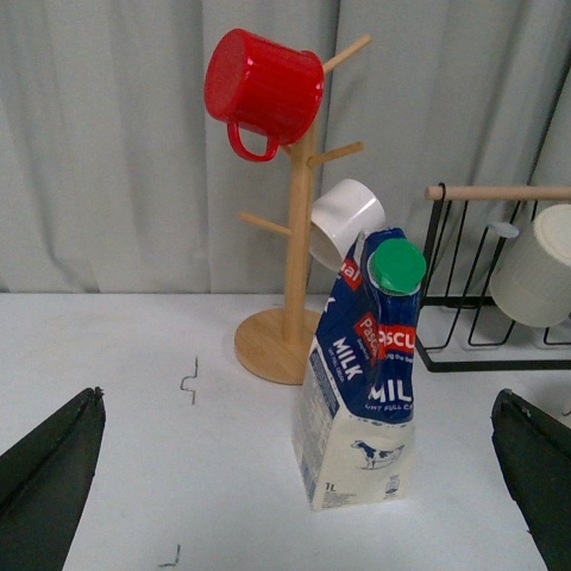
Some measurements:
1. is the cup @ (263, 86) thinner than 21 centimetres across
Yes
